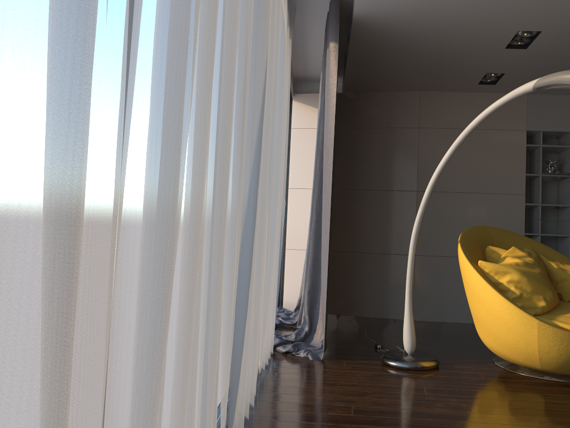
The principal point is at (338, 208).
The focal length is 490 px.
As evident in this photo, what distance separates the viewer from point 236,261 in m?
1.59

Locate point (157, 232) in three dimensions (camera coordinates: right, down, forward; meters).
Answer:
(-0.31, 0.04, 0.82)

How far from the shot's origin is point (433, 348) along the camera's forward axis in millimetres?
3957

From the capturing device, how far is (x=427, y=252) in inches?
208

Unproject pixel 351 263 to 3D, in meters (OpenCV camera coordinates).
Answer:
(0.14, 0.60, 5.43)

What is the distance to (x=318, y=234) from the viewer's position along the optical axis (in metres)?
3.85

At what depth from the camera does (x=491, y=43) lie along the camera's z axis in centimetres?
403

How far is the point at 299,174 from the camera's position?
18.5ft

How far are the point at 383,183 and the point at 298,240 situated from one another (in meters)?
1.16

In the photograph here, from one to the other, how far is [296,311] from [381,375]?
6.48ft

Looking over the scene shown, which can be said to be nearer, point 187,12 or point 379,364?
point 187,12

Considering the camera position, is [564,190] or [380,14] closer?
[380,14]

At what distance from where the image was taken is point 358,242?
17.8ft

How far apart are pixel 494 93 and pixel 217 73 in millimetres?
4582

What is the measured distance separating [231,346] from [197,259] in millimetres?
623

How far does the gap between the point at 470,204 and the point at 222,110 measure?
4316 mm

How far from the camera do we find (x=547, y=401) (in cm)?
272

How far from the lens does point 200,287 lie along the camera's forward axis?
1.19 metres

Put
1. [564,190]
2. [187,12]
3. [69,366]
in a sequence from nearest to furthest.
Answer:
[69,366] < [187,12] < [564,190]

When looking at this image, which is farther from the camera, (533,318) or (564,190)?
(564,190)

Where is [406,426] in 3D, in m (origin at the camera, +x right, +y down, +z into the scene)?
(0.31, 1.01, 2.27)

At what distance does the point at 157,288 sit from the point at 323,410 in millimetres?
1849

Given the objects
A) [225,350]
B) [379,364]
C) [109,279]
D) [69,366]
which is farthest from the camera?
[379,364]
